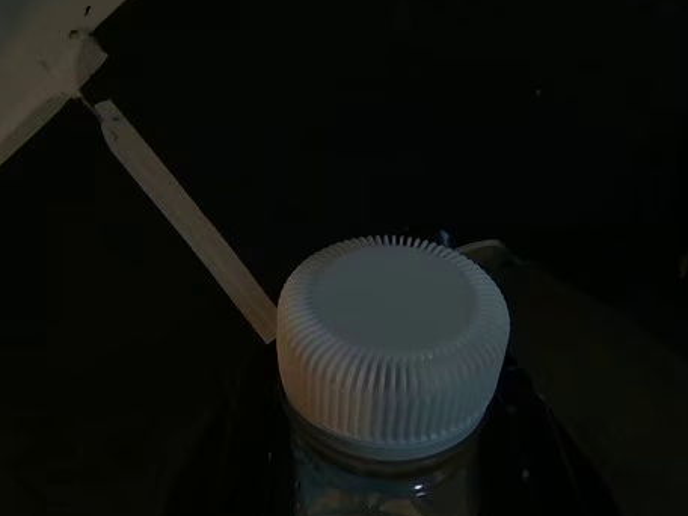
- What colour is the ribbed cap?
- The ribbed cap is white.
- Report the depth value at the spot at 29,141. Reply in plain English.
- Roughly 59.1 cm.
- I want to know how far the spot at 267,95 is from the camera. Reply in plain English.
- The depth is 58.5 cm.
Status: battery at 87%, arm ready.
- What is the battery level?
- 87%
- What's the camera's distance to the white ribbed cap seen at 391,344? Reply in plain English.
- Roughly 6.8 cm.
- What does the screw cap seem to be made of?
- It seems to be made of plastic.
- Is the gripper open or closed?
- It's too dark to tell whether the gripper is open or closed.
- the depth at the spot at 611,82? Reply in plain English.
- Estimated at 56.2 cm.
